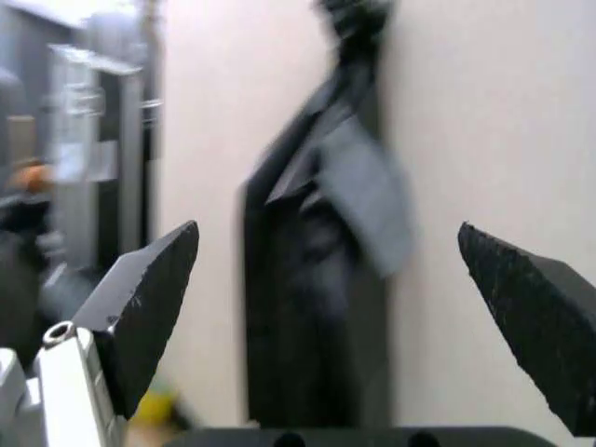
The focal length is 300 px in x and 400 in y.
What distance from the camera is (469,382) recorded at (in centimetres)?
28.6

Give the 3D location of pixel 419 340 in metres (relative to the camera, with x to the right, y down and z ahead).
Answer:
(0.137, 0.092, 0.320)

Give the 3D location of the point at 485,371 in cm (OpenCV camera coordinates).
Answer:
(18.2, 10.2, 27.8)

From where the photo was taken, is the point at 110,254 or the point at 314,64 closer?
the point at 314,64

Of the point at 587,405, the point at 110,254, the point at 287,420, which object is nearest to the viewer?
the point at 587,405

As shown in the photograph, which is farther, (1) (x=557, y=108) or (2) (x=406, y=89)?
(2) (x=406, y=89)

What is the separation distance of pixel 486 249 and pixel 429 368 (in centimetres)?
24.8

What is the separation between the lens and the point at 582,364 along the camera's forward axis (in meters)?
0.071

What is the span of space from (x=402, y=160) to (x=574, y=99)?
0.142 meters

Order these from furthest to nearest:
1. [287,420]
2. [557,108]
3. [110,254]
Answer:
[110,254], [287,420], [557,108]

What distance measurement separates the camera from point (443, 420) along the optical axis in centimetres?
30.2

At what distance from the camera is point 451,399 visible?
11.73 inches

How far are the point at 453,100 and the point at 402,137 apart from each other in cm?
5.6

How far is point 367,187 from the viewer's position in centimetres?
28.6

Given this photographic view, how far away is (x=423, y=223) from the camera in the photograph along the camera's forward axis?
0.318 metres

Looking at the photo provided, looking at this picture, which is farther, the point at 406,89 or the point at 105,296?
the point at 406,89

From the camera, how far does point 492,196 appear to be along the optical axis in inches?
10.80

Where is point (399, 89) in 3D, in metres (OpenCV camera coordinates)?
(0.121, -0.113, 0.335)

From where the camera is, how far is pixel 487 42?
276 mm

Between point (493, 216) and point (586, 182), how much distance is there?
0.213 feet

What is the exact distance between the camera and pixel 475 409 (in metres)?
0.283

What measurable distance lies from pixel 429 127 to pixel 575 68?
113 millimetres

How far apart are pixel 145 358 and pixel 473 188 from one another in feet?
0.982
